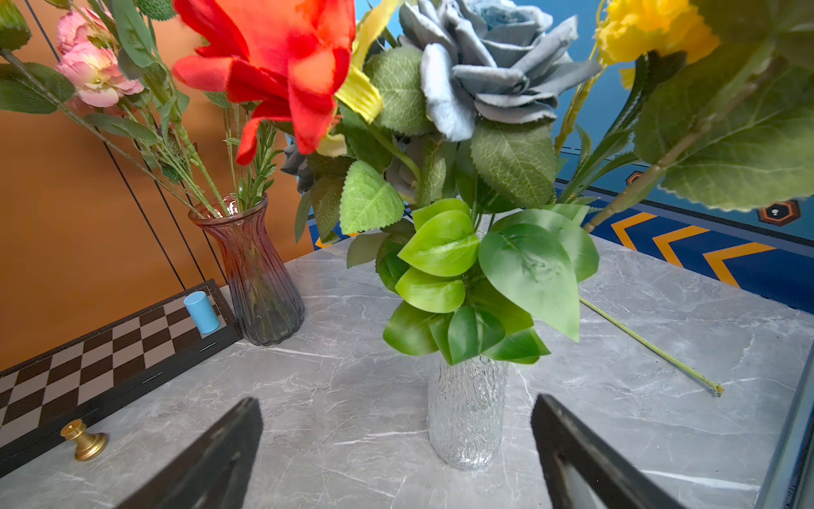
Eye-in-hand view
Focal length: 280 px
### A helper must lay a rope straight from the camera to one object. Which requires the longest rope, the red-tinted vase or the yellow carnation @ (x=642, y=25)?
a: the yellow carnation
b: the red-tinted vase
b

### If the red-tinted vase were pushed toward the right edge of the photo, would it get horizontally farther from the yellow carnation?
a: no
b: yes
a

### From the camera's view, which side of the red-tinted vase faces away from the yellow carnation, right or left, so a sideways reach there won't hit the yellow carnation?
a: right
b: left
b

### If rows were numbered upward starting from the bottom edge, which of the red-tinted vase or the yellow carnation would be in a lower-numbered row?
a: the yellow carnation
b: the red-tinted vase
b

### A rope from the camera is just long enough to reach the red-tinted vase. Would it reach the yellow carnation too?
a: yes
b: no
a

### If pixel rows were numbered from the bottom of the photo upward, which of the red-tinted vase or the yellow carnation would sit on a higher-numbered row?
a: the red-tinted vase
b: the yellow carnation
b

